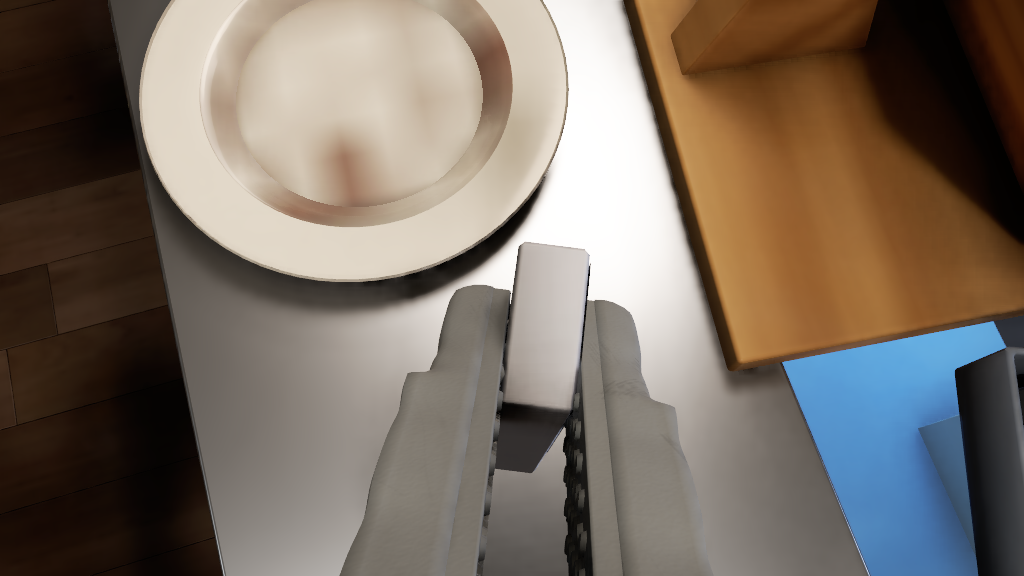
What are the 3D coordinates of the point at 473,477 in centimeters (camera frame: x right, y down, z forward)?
(-0.5, 2.4, 10.7)

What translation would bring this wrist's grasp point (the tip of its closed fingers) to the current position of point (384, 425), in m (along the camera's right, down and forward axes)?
(-0.052, 0.042, 0.150)

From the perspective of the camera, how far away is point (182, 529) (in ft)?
4.710

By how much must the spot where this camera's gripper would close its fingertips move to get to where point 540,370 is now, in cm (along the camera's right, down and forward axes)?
(-0.1, 0.4, -3.1)

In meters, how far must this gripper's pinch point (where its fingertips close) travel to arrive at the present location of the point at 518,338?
0.030

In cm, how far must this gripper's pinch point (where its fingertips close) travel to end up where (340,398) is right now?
17.0

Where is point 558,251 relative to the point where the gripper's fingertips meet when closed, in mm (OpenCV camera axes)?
(3, -15, -25)

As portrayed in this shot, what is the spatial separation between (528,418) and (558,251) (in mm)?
28

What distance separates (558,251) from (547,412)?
2.7cm

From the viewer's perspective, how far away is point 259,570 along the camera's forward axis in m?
0.301

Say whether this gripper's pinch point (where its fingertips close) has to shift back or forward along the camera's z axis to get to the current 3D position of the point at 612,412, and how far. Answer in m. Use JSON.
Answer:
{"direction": "back", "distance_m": 0.043}

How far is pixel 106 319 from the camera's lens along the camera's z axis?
1.542 m

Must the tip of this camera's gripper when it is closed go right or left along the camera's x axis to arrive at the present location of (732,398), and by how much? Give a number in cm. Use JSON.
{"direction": "right", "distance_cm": 7.8}

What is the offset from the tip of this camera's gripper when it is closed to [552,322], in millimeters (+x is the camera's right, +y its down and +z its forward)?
(1, -3, -29)

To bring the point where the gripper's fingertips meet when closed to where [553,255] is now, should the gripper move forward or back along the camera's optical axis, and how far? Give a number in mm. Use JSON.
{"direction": "back", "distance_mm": 25}

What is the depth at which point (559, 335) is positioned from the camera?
0.455 feet

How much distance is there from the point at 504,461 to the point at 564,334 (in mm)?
76

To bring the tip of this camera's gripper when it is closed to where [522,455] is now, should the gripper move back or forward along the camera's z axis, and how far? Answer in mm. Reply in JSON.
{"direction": "forward", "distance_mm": 23}

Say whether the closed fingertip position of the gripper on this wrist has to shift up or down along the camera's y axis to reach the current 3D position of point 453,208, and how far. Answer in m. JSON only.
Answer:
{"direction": "up", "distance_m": 0.039}

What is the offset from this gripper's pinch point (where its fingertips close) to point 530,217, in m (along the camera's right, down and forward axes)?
(0.002, -0.037, 0.178)
